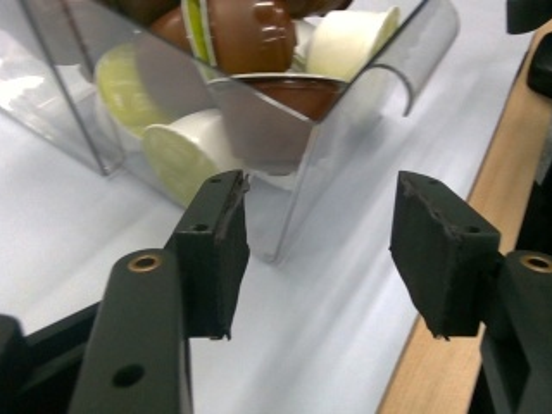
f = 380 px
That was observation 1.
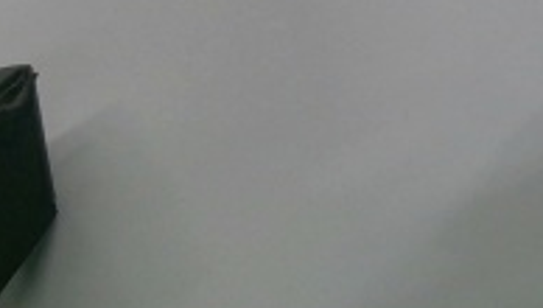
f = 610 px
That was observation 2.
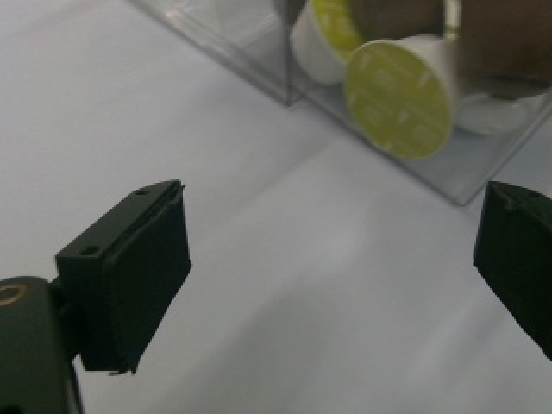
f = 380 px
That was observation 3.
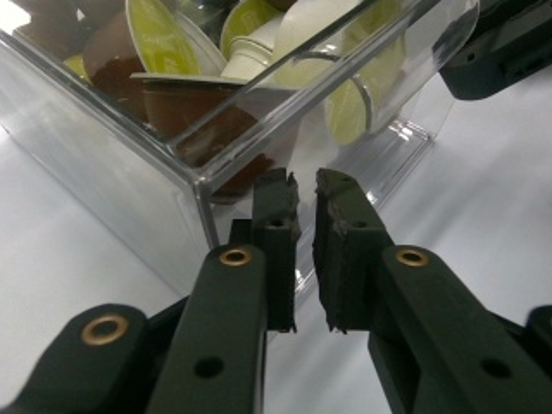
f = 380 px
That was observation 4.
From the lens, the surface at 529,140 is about 209 mm away.
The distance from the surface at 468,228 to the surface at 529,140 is 77 mm.
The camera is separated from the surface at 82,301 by 159 mm.
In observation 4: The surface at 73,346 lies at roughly 56 mm from the camera.
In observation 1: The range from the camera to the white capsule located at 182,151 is 153 mm.
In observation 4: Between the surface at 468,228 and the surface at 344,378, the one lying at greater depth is the surface at 468,228.
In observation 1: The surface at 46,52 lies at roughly 143 mm from the camera.
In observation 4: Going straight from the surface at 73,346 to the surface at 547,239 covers 198 mm.
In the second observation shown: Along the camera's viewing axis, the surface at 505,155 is 99 mm out.
